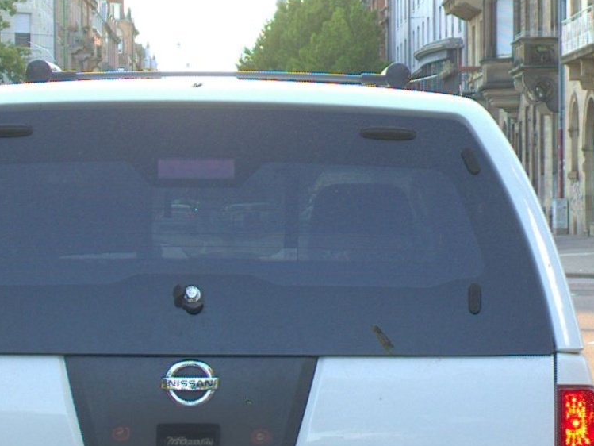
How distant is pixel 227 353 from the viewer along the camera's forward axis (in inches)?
218

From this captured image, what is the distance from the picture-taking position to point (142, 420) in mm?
5469

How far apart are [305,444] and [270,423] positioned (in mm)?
83

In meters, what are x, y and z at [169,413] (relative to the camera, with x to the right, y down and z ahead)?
(-0.26, 0.38, 5.50)

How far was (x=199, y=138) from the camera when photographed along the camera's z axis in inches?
224

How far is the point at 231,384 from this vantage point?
18.2 feet

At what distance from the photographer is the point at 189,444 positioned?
5552mm

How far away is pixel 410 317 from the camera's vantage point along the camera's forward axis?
6.72 meters

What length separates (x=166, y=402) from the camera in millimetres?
5489

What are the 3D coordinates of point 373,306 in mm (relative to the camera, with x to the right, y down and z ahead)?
(192, 209, 6808)

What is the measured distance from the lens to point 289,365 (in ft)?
18.2

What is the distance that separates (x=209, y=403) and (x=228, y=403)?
0.04 m

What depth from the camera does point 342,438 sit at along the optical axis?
5.50 m

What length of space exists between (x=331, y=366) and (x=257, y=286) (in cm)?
26

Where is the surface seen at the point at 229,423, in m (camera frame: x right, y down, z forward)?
(-0.14, 0.40, 5.46)
